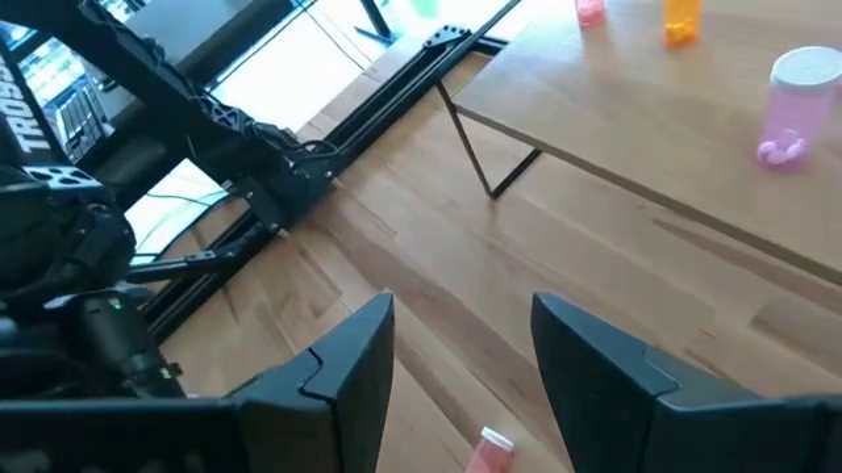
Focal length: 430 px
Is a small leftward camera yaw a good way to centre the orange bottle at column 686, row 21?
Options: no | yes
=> no
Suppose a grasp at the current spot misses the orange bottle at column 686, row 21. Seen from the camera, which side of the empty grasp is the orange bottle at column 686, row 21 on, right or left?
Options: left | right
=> right
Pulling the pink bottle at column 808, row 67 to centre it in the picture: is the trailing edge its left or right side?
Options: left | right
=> right
